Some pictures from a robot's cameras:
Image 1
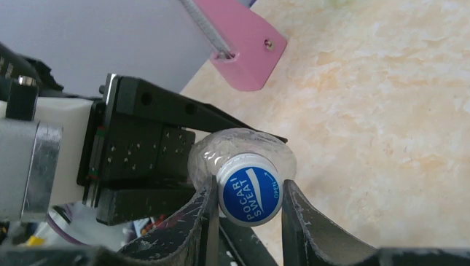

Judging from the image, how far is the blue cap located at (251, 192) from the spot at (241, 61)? 38.7cm
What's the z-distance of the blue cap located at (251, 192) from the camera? 13.7cm
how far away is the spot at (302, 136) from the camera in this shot 40.7cm
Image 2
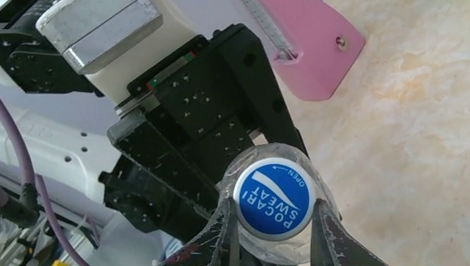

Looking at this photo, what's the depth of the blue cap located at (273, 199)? 13.5cm
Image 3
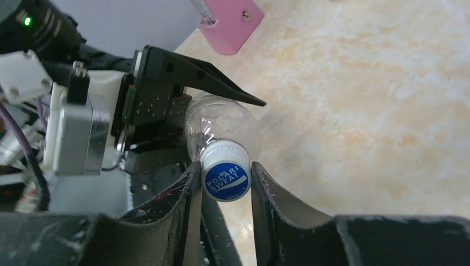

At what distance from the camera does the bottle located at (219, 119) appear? 18.1cm
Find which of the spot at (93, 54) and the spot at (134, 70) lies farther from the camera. the spot at (93, 54)
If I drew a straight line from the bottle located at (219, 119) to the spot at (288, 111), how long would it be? 16.6cm
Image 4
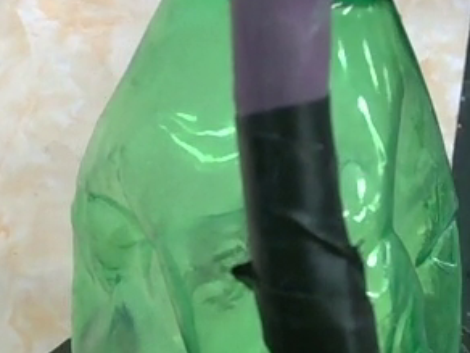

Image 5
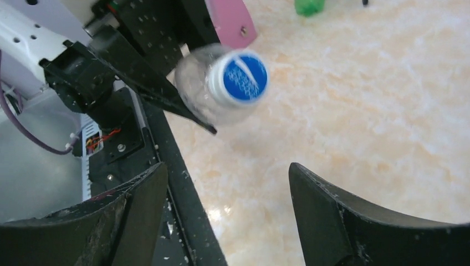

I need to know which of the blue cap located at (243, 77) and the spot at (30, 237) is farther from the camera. the blue cap located at (243, 77)
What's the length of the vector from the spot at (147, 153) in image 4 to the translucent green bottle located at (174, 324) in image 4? 2.1cm
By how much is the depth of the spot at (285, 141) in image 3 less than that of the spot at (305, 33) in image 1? 22.1cm
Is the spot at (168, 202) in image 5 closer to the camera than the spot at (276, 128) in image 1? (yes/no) yes
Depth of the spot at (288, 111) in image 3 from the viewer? 32.3cm
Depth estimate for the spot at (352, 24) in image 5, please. 45.0cm
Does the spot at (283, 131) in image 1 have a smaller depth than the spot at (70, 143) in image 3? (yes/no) no
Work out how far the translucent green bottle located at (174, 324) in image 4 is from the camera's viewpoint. 8.5cm
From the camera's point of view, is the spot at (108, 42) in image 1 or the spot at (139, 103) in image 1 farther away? the spot at (108, 42) in image 1
